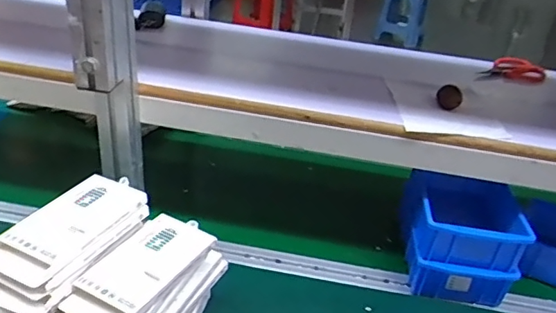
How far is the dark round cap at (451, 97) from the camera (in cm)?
69.5
